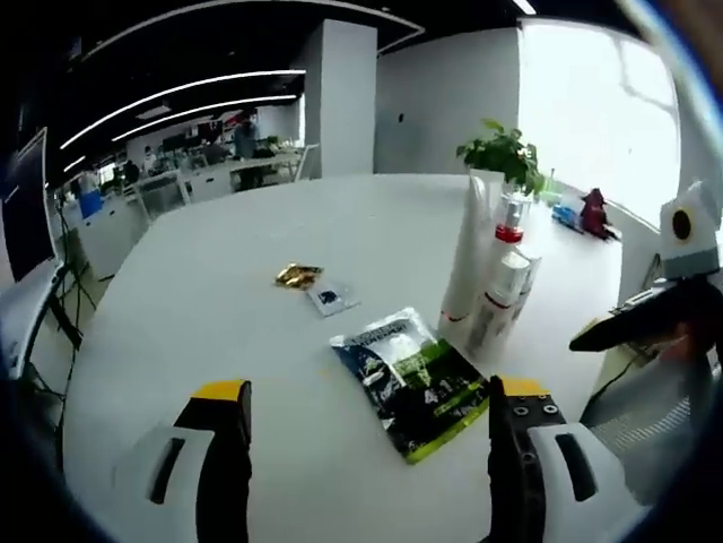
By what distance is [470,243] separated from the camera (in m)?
0.198

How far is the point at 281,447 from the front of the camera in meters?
0.150

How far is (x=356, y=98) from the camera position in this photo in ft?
7.652

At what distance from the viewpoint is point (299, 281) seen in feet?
1.169

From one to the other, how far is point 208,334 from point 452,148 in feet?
9.747

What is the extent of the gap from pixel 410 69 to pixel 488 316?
3671 millimetres

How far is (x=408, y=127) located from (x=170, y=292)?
339.8 centimetres

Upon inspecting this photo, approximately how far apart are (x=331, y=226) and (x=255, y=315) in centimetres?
30.4

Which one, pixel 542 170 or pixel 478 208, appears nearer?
pixel 478 208

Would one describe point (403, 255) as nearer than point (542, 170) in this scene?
Yes

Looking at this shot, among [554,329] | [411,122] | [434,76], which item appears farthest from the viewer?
[411,122]

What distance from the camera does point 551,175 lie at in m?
1.090

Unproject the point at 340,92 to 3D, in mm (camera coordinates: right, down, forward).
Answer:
(-300, -2066, 2202)

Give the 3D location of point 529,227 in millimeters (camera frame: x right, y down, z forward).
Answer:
(517, -135, 623)

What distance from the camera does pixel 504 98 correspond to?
1691 mm

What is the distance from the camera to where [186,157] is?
2.820 meters

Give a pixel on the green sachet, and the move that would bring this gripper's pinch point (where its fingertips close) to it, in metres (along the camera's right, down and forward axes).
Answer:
(425, 381), offset (0.060, 0.058, 0.086)

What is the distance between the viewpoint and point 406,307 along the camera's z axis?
1.018 feet
